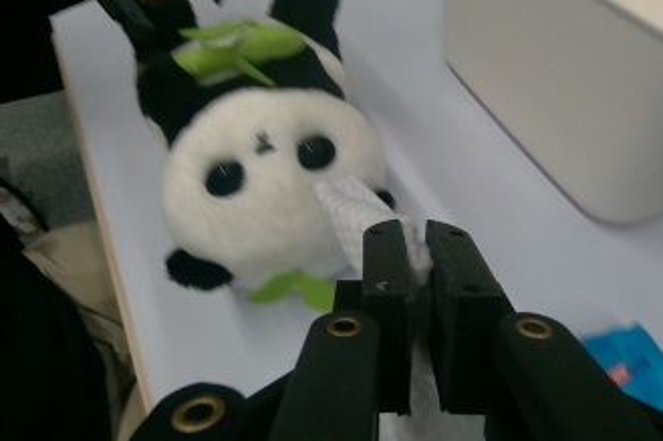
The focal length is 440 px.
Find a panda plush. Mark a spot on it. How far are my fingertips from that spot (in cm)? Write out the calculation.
Where the fingertips would meet: at (403, 249), depth: about 11.2 cm
Panda plush: at (248, 111), depth: about 22.9 cm
Forward = object depth - fingertip depth = 22.9 - 11.2 = 11.7 cm
Right of the fingertips: about -7.1 cm
Down from the fingertips: about -6.5 cm
Distance = sqrt(forward^2 + right^2 + down^2) = sqrt(11.7^2 + (-7.1)^2 + (-6.5)^2) = 15.2 cm
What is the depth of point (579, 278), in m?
0.287
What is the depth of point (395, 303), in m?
0.074
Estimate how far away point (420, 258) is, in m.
0.104
